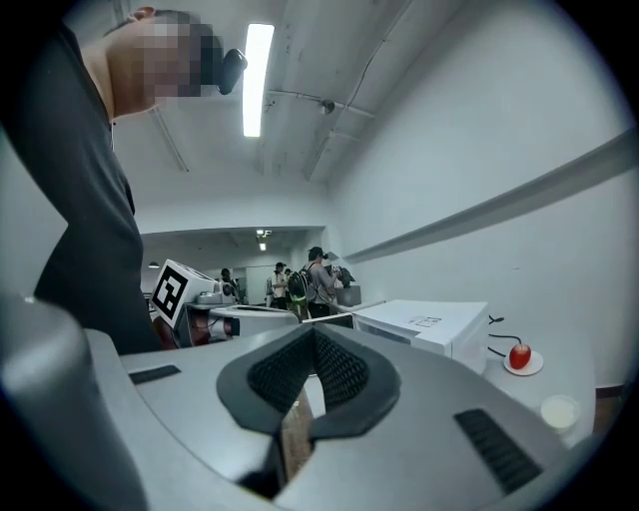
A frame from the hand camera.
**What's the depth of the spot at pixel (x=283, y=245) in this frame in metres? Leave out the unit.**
5.09

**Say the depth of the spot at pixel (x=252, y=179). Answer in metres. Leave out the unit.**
2.56

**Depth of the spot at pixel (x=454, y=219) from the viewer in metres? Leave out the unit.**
1.01

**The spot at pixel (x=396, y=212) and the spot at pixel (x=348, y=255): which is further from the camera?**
spot at pixel (x=348, y=255)

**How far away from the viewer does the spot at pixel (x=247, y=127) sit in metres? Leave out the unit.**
1.29

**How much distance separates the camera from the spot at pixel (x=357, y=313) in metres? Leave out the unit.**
0.58

